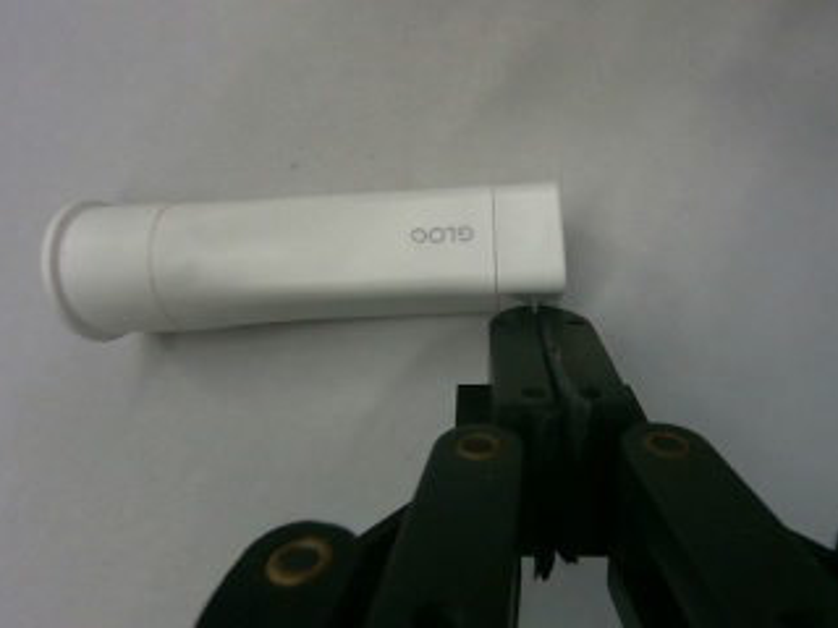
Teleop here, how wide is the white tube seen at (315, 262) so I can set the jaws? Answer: 0.022 m
